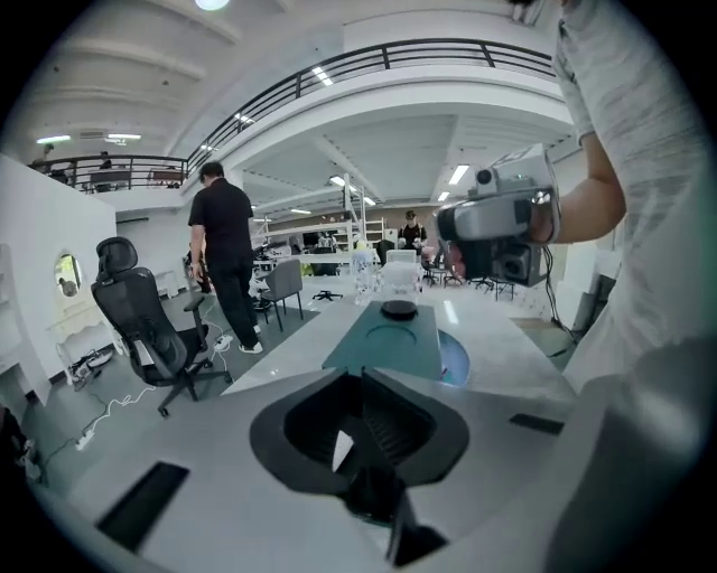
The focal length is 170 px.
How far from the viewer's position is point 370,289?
616 mm

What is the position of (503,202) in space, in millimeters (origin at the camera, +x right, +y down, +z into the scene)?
(100, -58, 88)

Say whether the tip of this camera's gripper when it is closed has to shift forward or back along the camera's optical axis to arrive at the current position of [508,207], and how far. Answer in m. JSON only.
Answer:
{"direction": "back", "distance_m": 0.021}

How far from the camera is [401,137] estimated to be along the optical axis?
2.229 meters

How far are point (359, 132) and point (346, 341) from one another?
10.286 feet

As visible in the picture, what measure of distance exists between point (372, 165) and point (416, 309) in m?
4.094

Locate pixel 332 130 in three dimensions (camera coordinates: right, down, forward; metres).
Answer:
(-0.323, -1.929, 1.644)

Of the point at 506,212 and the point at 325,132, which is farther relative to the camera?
the point at 325,132

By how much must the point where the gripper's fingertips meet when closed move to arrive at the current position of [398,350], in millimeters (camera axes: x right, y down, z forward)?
(49, 40, 118)

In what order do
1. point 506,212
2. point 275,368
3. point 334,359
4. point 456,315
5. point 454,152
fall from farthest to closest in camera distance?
point 454,152
point 456,315
point 275,368
point 334,359
point 506,212

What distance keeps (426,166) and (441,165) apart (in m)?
0.360

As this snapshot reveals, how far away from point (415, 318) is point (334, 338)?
22.9cm

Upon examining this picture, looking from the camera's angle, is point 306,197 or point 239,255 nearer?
point 239,255

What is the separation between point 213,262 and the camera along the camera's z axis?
109.4 centimetres

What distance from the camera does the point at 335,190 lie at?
1.832 m

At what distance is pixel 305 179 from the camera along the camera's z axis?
155.80 inches

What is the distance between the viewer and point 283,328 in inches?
78.80

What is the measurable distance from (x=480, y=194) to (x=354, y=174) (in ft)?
13.444

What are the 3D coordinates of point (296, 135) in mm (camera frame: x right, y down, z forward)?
(-788, -1910, 1660)

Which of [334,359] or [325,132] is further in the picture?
[325,132]

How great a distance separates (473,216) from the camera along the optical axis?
3.77 inches

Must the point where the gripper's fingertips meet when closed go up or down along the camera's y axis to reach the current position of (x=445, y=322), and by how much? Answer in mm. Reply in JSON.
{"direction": "down", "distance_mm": 63}

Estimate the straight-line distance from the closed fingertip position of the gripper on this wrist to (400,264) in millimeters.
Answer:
236

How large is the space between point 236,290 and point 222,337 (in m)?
0.914

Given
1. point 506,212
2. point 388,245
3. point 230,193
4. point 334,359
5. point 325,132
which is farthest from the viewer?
point 388,245

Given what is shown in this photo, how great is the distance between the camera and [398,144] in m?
2.483

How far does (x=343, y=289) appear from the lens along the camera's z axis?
2306 millimetres
